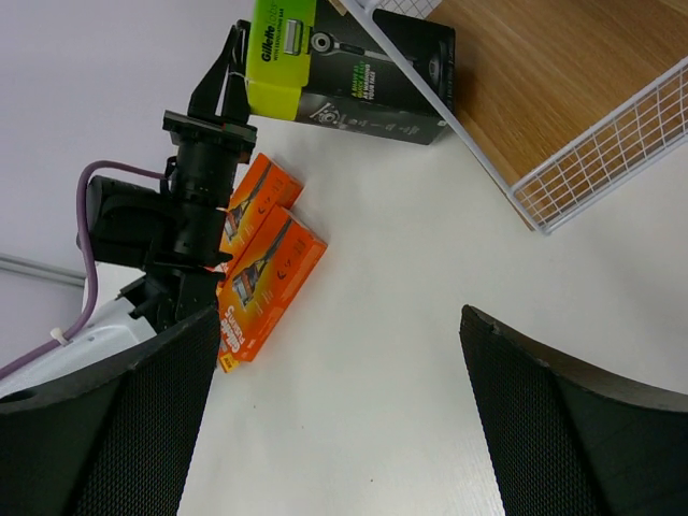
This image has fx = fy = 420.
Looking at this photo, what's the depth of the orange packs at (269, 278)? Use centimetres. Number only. 50
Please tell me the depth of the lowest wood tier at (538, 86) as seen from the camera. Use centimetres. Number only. 36
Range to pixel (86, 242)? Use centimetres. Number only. 34
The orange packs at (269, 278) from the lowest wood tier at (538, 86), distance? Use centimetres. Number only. 34
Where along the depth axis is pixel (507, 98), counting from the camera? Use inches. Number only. 15
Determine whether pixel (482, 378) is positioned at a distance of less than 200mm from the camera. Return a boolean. true
